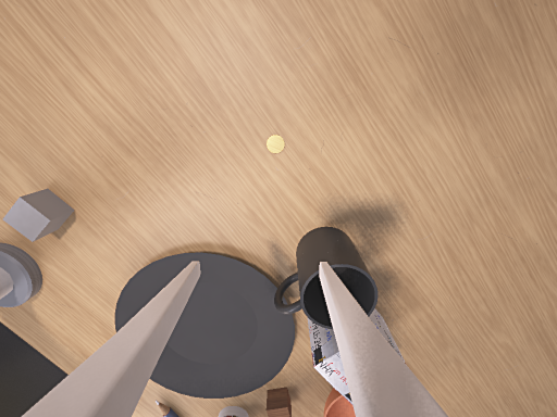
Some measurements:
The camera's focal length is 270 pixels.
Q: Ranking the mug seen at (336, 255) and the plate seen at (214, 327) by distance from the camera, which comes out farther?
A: I think the plate.
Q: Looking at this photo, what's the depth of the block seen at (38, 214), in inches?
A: That's 12.2 in.
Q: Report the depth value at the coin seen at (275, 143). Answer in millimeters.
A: 318 mm or so.
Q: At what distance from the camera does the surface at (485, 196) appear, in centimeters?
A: Close to 33.6 cm.
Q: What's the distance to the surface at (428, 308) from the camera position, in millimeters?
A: I'd estimate 388 mm.
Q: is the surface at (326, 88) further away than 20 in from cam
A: No
